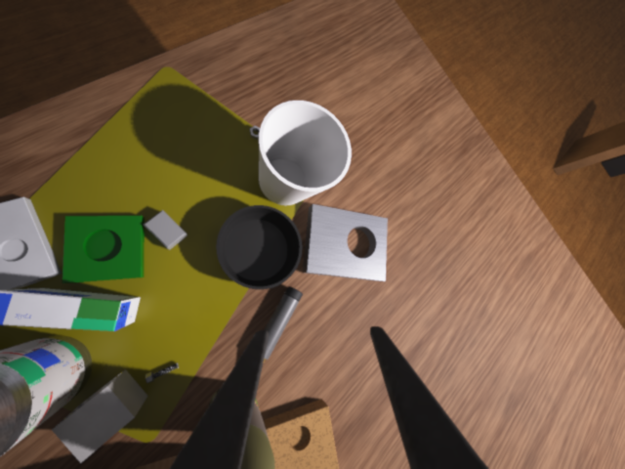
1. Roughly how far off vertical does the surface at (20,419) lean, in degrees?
about 0 deg
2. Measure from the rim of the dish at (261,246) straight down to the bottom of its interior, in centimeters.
about 2.9 centimetres
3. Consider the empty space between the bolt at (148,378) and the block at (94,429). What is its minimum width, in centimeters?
about 0.8 centimetres
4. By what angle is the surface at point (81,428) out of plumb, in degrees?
about 90 deg
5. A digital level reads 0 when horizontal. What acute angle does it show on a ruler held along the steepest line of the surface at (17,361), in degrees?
about 90 deg
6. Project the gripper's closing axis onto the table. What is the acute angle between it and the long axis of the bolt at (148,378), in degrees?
about 19 deg
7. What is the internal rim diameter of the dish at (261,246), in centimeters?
about 8.1 centimetres
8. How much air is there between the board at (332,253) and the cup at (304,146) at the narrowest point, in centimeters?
about 1.1 centimetres
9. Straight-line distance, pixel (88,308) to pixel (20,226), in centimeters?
about 10.8 centimetres
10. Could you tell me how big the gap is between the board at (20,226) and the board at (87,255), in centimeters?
about 0.5 centimetres
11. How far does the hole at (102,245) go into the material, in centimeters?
about 0.6 centimetres
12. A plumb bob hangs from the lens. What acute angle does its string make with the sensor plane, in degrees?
about 69 deg
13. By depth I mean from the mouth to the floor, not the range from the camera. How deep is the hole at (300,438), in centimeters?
about 0.7 centimetres
